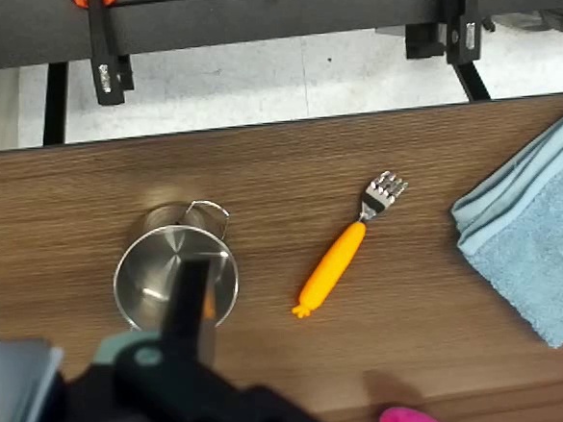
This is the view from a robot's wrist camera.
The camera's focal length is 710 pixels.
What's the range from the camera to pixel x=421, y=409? roughly 0.692 meters
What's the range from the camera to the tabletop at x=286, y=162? roughly 0.601 meters
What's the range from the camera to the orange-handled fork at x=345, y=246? roughly 0.616 meters
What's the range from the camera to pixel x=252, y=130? roughly 0.590 meters
